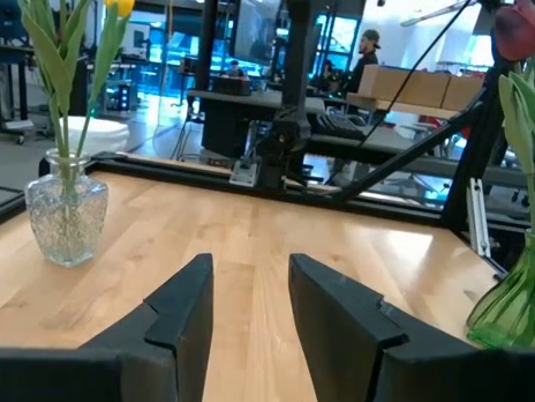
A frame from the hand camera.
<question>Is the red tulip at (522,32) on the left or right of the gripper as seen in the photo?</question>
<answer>From what I can see, right.</answer>
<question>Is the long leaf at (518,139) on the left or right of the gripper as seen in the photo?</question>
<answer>From what I can see, right.</answer>
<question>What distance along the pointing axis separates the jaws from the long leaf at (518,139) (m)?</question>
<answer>About 0.250 m, forward only.</answer>
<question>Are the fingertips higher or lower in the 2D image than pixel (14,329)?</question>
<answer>In the 2D image, the fingertips appear higher than pixel (14,329).</answer>
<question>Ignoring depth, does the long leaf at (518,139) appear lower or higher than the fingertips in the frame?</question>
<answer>In the frame, the long leaf at (518,139) appears higher than the fingertips.</answer>
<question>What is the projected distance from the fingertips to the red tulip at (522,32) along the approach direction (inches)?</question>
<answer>8.8 in in the pointing direction.</answer>
